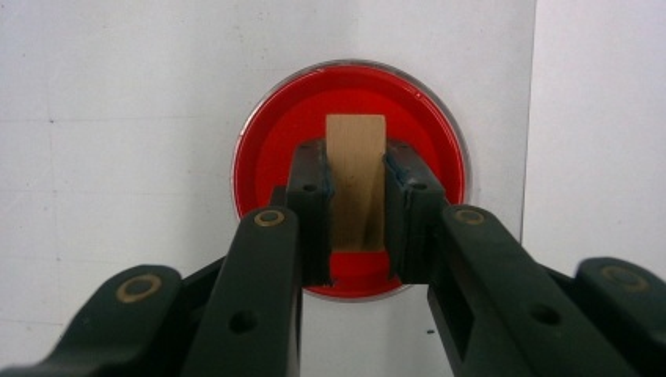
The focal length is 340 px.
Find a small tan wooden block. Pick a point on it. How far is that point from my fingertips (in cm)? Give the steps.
Where the fingertips would meet: at (348, 174), depth ≈ 10.8 cm
Small tan wooden block: at (354, 131), depth ≈ 9.1 cm
Forward = object depth − fingertip depth = 9.1 − 10.8 = -1.7 cm
Right of the fingertips ≈ 0.1 cm
Down from the fingertips ≈ -1.1 cm
Distance = √(forward² + right² + down²) = √((-1.7)² + 0.1² + (-1.1)²) = 2.0 cm
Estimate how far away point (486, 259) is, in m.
0.061
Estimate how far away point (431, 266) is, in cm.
8.2
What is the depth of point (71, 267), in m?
0.148
